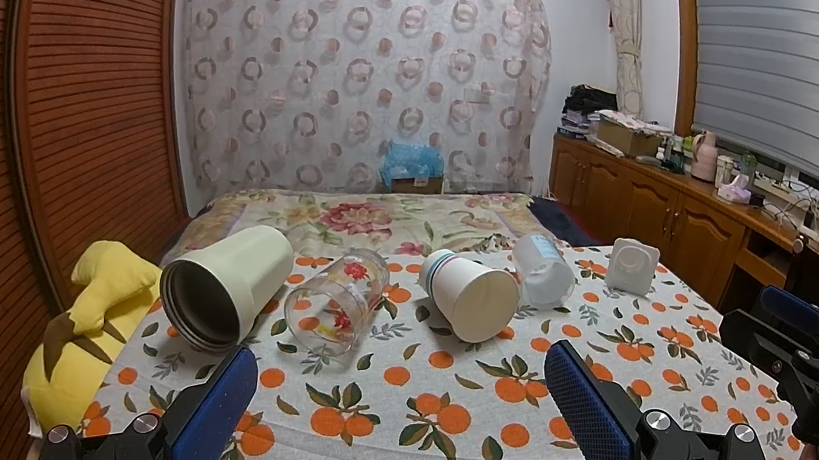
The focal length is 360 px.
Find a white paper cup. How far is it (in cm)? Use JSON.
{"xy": [478, 297], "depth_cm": 29.3}
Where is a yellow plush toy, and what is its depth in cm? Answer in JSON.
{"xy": [118, 268], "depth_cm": 45.2}
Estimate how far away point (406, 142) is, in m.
2.159
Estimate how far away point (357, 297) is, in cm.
28.6
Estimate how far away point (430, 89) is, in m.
2.034
